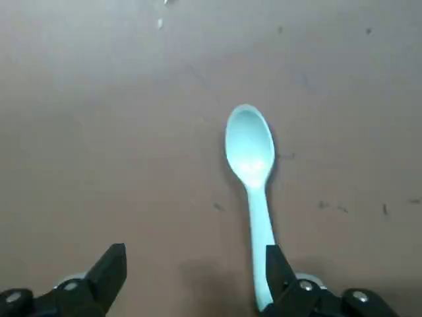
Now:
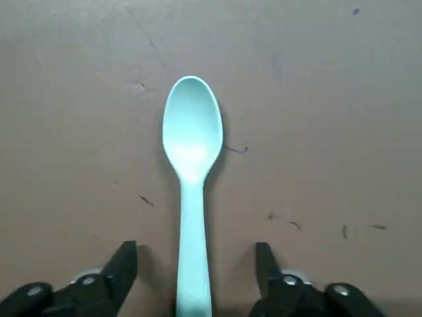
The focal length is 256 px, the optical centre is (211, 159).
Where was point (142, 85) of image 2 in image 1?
[203, 117]
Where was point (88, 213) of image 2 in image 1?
[174, 224]
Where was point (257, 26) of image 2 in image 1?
[288, 57]
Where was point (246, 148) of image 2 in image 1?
[293, 154]
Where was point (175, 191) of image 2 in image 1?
[241, 197]
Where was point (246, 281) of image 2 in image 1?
[309, 259]
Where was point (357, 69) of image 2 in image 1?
[376, 77]
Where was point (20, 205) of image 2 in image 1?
[120, 225]
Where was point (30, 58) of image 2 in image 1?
[112, 111]
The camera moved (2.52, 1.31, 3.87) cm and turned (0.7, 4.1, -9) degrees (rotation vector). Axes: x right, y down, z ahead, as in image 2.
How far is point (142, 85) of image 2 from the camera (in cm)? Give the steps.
In image 1: (203, 117)
Lens distortion: small
With the camera's turn undone = (203, 117) rotated by (-0.7, -4.1, 9) degrees = (191, 118)
Shift in x = 191 - 142 = 49 px
Pixels from centre = 191 - 211 = -20 px
Depth = (focal length * move right - pixels from centre * move ahead) / shift = (256 * 2.52 - (-20) * 3.87) / 49 = (645.12 - (-77.4)) / 49 = 722.52 / 49 = 14.7 cm
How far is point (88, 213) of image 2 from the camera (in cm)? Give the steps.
In image 1: (174, 224)
Lens distortion: small
With the camera's turn undone = (174, 224) rotated by (-0.7, -4.1, 9) degrees = (145, 220)
Shift in x = 145 - 88 = 57 px
Pixels from centre = 145 - 211 = -66 px
Depth = (focal length * move right - pixels from centre * move ahead) / shift = (256 * 2.52 - (-66) * 3.87) / 57 = (645.12 - (-255.42)) / 57 = 900.54 / 57 = 15.8 cm
